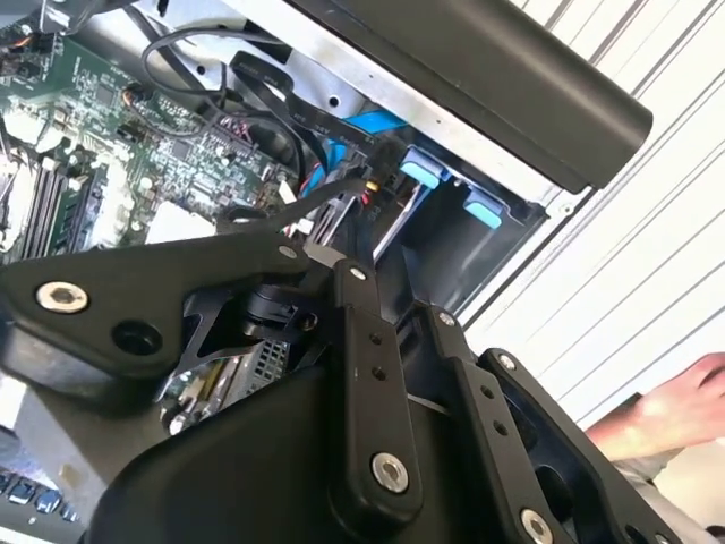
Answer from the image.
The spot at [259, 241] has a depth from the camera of 109 mm.
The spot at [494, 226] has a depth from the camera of 189 mm.
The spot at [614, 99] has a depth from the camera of 158 mm.
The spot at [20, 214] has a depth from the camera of 356 mm.
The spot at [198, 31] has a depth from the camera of 212 mm.
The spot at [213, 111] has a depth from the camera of 311 mm.
